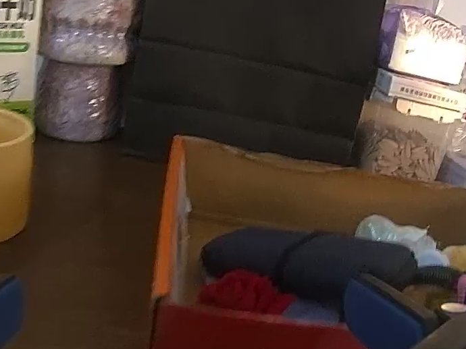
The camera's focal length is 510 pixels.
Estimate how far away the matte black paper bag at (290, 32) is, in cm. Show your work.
Real span ~ 25.8 cm
Endpoints: (144, 5), (377, 49)
Apparent span = sqrt((377 - 144)**2 + (49 - 5)**2) = 237 px
Distance from the camera = focal length * real span / apparent span = 510 * 25.8 / 237 = 55.5 cm
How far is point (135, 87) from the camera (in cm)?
55.6
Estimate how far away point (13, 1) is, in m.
0.478
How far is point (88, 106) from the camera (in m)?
0.572
